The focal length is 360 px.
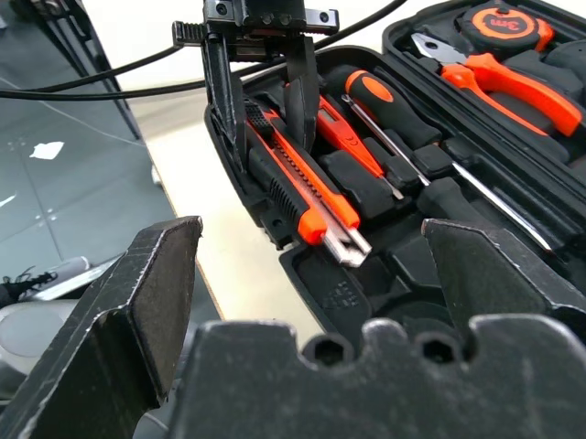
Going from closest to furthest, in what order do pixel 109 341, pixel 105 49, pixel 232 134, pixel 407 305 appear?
pixel 109 341 → pixel 407 305 → pixel 232 134 → pixel 105 49

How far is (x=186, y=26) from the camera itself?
0.214 metres

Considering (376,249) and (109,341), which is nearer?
(109,341)

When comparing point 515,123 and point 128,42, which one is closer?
point 515,123

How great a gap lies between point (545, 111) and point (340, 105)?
132 millimetres

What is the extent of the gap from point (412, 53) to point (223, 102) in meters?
0.172

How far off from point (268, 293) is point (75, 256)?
1090 mm

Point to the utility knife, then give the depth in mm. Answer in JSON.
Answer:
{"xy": [298, 187], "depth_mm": 193}

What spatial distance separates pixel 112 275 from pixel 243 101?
16.1cm

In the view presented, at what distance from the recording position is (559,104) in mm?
225

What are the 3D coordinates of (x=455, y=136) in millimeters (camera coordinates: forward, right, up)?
(224, 104, 51)

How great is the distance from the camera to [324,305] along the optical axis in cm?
17.0

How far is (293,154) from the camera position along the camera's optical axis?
208mm

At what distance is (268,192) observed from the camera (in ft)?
0.661

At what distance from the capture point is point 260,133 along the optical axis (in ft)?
0.713

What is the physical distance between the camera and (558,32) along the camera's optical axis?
0.278m

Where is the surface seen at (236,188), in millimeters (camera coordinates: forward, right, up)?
(206, -29, 17)

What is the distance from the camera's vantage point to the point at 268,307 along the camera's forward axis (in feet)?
0.628
